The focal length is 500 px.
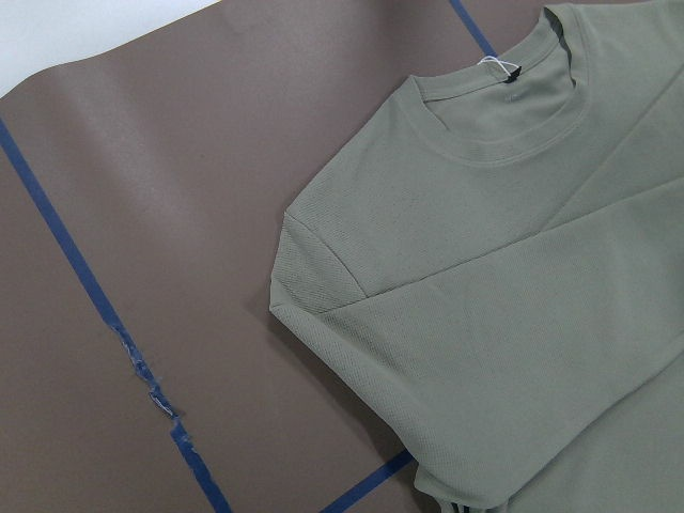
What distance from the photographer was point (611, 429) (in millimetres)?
407

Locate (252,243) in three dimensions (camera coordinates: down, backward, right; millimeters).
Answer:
(-13, -393, -71)

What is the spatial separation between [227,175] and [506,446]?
0.306m

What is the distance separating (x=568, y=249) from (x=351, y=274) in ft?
0.629

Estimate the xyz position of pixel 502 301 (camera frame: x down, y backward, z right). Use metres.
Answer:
(0.035, -0.413, 0.133)

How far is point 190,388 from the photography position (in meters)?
0.365

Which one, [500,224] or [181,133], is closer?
[181,133]

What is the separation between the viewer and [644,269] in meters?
0.437

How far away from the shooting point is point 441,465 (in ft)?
1.235

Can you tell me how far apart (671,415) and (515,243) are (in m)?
0.195

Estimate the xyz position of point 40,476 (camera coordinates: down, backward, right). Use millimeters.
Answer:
(149, -340, -208)

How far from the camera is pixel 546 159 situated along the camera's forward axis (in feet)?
1.467

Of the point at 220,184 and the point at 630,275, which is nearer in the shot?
the point at 220,184

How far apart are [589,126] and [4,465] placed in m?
0.544

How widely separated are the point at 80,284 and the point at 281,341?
15.4 cm

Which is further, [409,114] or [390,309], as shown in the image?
[409,114]

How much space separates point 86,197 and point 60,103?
3.13 inches

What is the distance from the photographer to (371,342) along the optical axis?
1.282 ft

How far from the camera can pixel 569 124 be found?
1.501ft

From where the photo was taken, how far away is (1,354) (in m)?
0.351

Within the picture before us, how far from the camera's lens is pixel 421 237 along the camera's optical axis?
0.415 m
